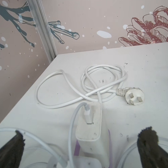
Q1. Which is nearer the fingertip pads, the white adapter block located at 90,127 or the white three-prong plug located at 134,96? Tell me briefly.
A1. Nearer: the white adapter block

